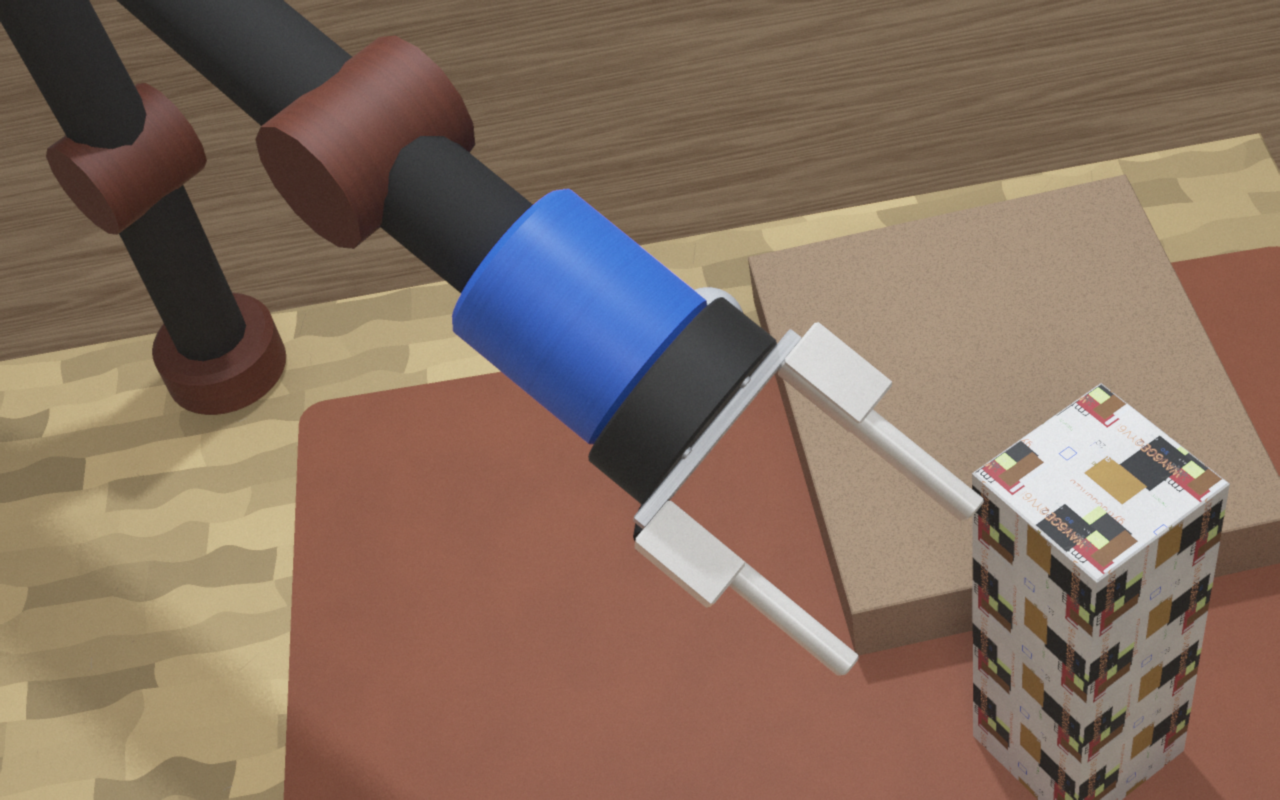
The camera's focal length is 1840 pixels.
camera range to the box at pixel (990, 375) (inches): 38.5
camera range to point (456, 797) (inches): 35.6
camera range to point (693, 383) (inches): 25.5
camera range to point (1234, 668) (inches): 35.1
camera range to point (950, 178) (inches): 78.9
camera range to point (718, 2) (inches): 88.8
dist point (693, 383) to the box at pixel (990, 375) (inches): 14.5
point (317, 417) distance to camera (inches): 42.5
